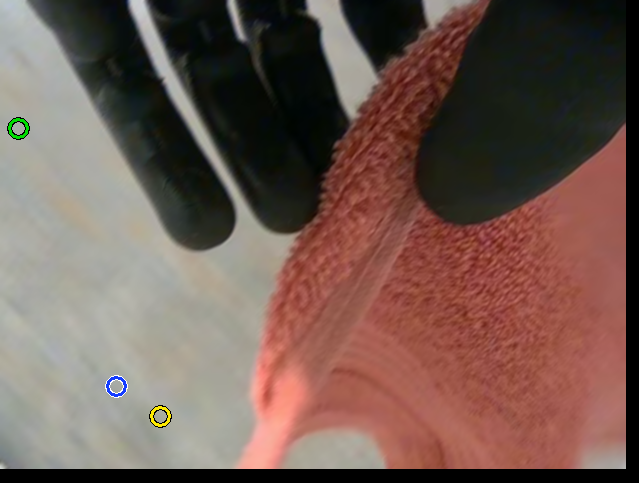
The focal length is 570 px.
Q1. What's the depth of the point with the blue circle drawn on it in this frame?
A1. Approximately 57.7cm.

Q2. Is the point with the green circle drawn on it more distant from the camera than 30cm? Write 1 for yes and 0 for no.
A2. 1

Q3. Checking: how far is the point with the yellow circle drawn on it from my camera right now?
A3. Approximately 57.1cm.

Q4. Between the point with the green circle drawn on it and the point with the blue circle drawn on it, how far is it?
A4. Approximately 28.3cm.

